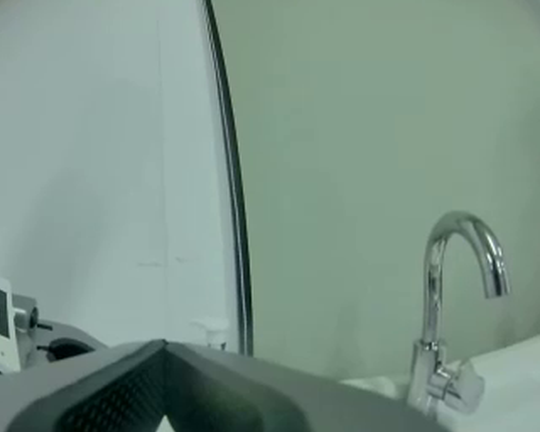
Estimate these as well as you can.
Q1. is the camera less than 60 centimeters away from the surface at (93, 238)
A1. Yes.

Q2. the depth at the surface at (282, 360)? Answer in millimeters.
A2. 508 millimeters or so.

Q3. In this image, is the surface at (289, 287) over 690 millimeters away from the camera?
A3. No.

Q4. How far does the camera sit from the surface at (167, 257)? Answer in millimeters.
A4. Estimated at 377 millimeters.

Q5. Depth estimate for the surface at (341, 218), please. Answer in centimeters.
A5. Somewhere near 55.7 centimeters.

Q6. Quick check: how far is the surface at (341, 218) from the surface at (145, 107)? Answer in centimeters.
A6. Straight line: 45.1 centimeters.

